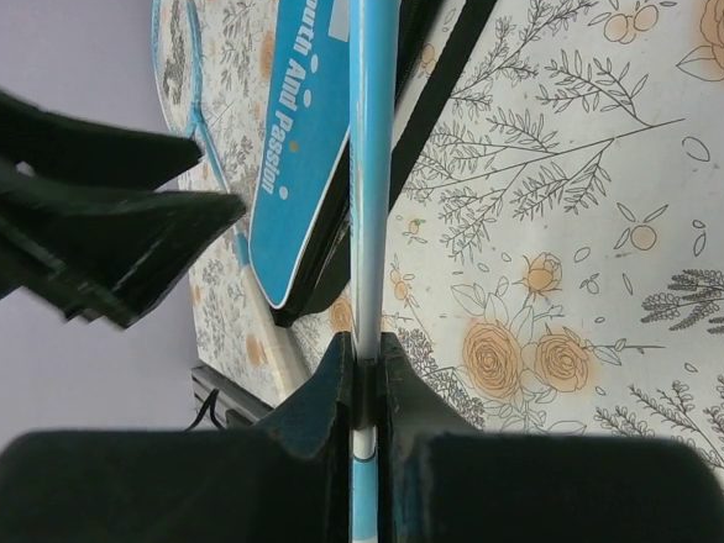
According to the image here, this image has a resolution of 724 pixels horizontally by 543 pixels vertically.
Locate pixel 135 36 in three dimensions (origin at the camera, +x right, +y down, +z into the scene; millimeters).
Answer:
(-350, -364, 755)

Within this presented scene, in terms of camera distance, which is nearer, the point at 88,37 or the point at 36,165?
the point at 36,165

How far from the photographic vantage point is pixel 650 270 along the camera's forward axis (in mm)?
173

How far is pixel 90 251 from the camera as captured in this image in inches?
8.31

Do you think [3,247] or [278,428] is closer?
[278,428]

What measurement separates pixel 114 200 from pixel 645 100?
0.210 m

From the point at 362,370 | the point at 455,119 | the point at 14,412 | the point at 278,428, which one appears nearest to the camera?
the point at 278,428

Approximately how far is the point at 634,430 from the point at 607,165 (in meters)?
0.103

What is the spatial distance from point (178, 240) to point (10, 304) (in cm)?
59.8

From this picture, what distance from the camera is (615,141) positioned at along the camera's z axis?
0.180 m

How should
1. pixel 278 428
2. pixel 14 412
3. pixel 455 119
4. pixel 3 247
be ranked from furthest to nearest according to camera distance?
pixel 14 412 → pixel 455 119 → pixel 3 247 → pixel 278 428

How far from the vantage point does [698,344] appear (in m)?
0.162

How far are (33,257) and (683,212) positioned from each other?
247mm

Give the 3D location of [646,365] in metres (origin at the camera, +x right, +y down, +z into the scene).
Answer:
(0.107, 0.036, 0.178)

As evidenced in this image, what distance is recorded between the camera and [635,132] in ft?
0.569

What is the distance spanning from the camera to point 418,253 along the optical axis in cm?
28.3

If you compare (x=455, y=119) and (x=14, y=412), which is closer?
(x=455, y=119)

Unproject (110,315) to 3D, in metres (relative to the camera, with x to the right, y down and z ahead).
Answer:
(-0.115, 0.020, 0.222)

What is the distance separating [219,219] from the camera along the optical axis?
0.246 metres

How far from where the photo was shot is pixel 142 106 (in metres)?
0.764

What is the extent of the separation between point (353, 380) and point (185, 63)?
0.630m

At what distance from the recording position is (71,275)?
201 mm

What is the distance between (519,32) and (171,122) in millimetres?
632
